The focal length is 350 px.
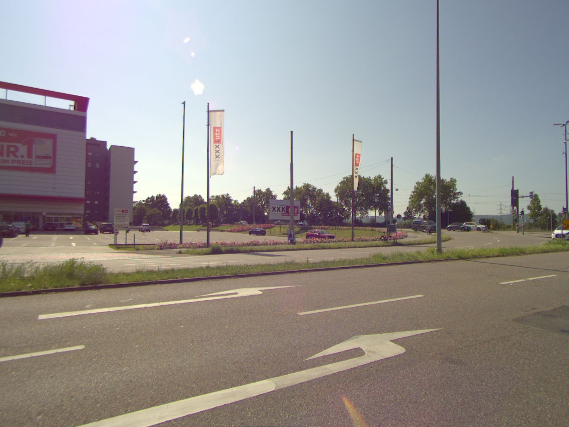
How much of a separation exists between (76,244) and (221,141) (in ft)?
45.6

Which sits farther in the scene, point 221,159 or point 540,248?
point 221,159

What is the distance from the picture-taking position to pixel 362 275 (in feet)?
30.1

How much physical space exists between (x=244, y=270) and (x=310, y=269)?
1.96 meters

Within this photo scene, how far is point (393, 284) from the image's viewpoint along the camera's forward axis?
8.08 metres

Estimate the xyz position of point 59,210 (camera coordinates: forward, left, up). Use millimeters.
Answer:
(71562, 47497, 542)

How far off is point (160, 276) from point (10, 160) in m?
79.2

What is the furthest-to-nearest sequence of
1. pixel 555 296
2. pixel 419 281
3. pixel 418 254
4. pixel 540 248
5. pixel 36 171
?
pixel 36 171, pixel 540 248, pixel 418 254, pixel 419 281, pixel 555 296

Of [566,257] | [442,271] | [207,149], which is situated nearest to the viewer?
[442,271]

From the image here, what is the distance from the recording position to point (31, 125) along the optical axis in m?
69.1

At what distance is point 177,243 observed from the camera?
26.6m

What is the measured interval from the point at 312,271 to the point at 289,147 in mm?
23245

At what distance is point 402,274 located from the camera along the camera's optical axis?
9439mm

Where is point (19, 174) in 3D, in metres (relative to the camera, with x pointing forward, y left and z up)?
(67.87, 53.18, 7.62)

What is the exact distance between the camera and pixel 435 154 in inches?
596

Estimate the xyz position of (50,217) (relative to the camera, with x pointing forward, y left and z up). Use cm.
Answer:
(7073, 4887, -73)

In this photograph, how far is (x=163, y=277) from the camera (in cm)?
795

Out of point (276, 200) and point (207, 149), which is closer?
point (207, 149)

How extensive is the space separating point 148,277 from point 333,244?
21.6 meters

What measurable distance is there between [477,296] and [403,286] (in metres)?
1.38

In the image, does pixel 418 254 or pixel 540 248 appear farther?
pixel 540 248

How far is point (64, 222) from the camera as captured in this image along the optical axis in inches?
2482

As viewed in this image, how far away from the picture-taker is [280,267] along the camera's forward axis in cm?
980
